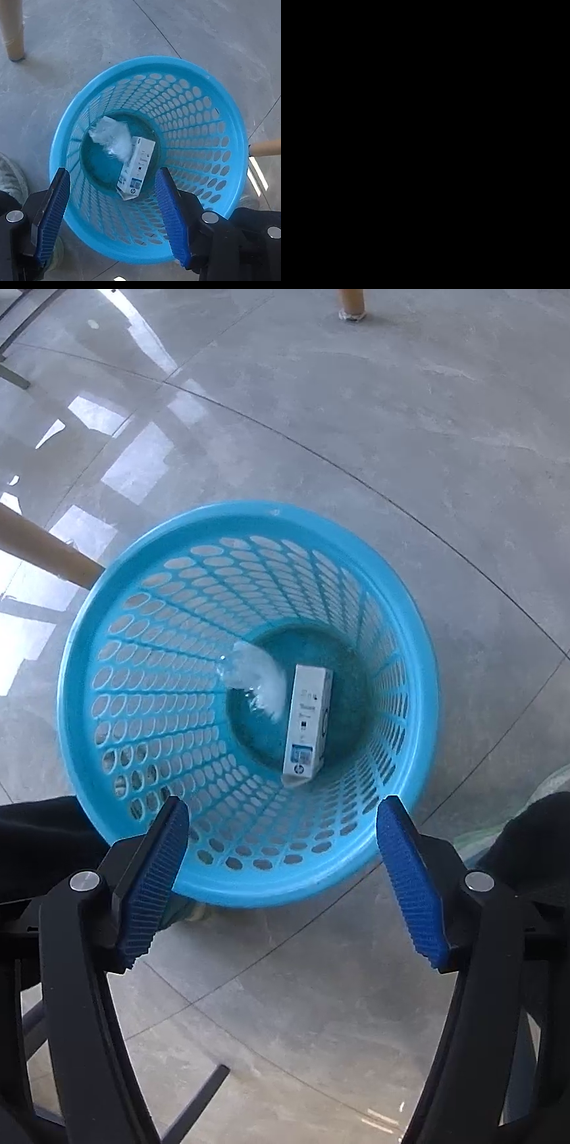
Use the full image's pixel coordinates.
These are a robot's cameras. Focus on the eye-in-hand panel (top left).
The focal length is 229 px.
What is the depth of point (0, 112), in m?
0.473
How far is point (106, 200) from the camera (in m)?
0.431
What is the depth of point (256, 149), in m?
0.524
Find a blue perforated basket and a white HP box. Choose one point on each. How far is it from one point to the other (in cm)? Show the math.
Blue perforated basket: at (217, 111), depth ~ 31.7 cm
White HP box: at (137, 169), depth ~ 43.9 cm
Gap in the image plane ~ 15.3 cm
Depth gap = 43.9 - 31.7 = 12.2 cm
Distance = sqrt(gap in the image plane**2 + depth gap**2) = sqrt(15.3**2 + 12.2**2) = 19.6 cm
